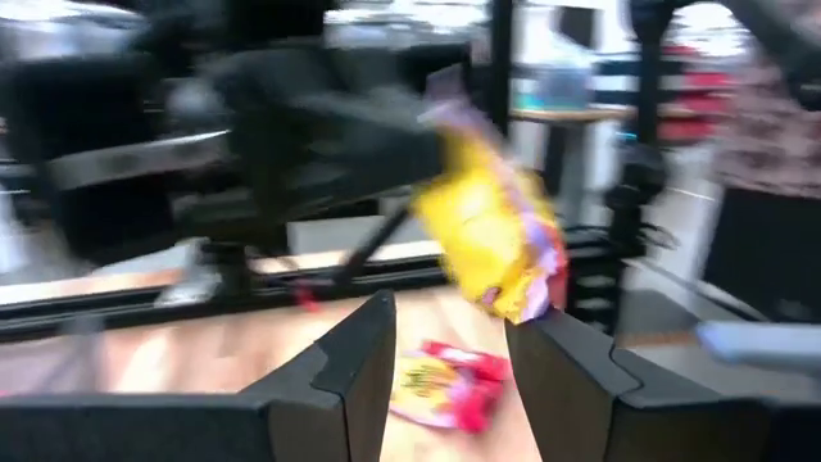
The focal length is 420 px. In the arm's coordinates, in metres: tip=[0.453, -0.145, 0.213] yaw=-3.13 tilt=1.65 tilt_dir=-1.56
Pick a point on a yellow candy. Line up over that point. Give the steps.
Yellow candy: at (494, 231)
Spot straight below the gripper: (452, 307)
Error right in the picture ≈ 0.010 m
Error up in the picture ≈ -0.002 m
Picture right, in the arm's axes = (cos(yaw), sin(yaw)) = (cos(-3.13), sin(-3.13)) = (-1.000, -0.012)
Picture up, in the arm's axes = (-sin(yaw), cos(yaw)) = (0.012, -1.000)
Move = error right × picture right + error up × picture up = 0.010 × (-1.000, -0.012) + (-0.002) × (0.012, -1.000) = (-0.010, 0.002) m
Goal = tip + move = (0.453, -0.145) + (-0.010, 0.002) = (0.443, -0.143) m
Distance to move = √((-0.010)² + 0.002²) = 0.010 m
Already lined up (within 0.02 m)? 0.010 < 0.02, so yes
